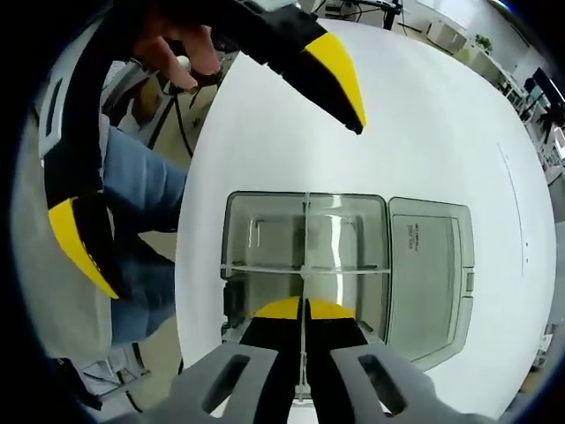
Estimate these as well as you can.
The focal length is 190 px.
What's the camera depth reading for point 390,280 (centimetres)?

11.4 cm

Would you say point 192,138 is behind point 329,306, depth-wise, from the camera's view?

yes

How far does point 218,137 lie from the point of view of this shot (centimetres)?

20.1 cm

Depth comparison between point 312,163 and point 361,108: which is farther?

point 312,163

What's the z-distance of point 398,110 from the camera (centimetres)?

20.9 cm

